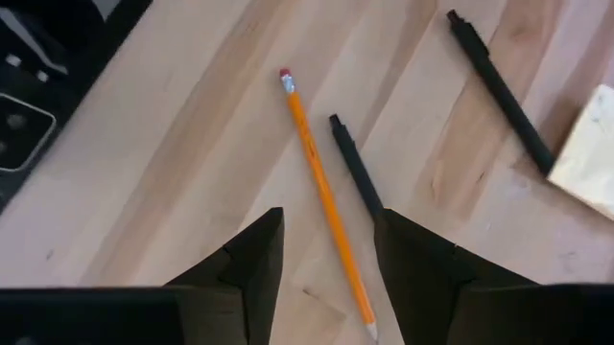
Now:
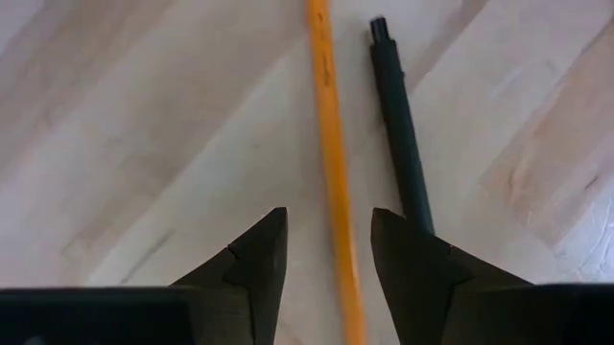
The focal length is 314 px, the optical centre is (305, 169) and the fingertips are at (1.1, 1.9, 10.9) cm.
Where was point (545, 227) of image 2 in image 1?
[458, 210]
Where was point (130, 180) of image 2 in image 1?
[217, 230]
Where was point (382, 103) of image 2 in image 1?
[345, 159]
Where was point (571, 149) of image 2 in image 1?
[463, 161]
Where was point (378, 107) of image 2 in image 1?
[344, 162]
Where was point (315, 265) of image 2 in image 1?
[327, 258]
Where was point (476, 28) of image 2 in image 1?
[390, 105]
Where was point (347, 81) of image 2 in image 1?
[324, 152]
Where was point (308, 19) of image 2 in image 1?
[296, 125]
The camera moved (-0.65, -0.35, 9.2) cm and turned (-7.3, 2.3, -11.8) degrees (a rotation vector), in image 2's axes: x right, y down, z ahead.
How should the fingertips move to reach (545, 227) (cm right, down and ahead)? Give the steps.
Match in image 1: (458, 210)
Lens distortion: small
Corrected for the turn = (458, 210) rotated by (7.3, -2.3, 11.8) degrees = (434, 198)
Parallax in x = 434 - 545 = -111 px
Pixels from centre = 434 - 305 = 129 px
Depth = (focal length × move right - pixels from centre × move ahead) / parallax = (314 × (-0.65) - 129 × 9.2) / (-111) = (-204.1 - 1186.8) / (-111) = -1390.9 / (-111) = 12.5 cm
Right of the camera ≈ 9.7 cm
Down from the camera ≈ 2.4 cm
Offset = (right, down, depth) - fingertips = (9.7, 2.4, 12.5) - (1.1, 1.9, 10.9) = (8.6, 0.5, 1.6) cm
Between the fingers? no
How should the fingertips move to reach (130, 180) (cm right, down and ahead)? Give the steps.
Match in image 1: (217, 230)
Lens distortion: small
Corrected for the turn = (217, 230) rotated by (7.3, -2.3, 11.8) degrees = (198, 170)
Parallax in x = 198 - 130 = 68 px
Pixels from centre = 198 - 305 = -107 px
Depth = (focal length × move right - pixels from centre × move ahead) / parallax = (314 × (-0.65) - (-107) × 9.2) / 68 = (-204.1 - (-984.4)) / 68 = 780.3 / 68 = 11.5 cm
Right of the camera = (x - centre x) × depth / focal length = (130 - 305) × 11.5 / 314 = -6.4 cm
Down from the camera = (y - centre y) × depth / focal length = (180 - 169) × 11.5 / 314 = 0.4 cm
Offset = (right, down, depth) - fingertips = (-6.4, 0.4, 11.5) - (1.1, 1.9, 10.9) = (-7.5, -1.5, 0.6) cm
Between the fingers? no
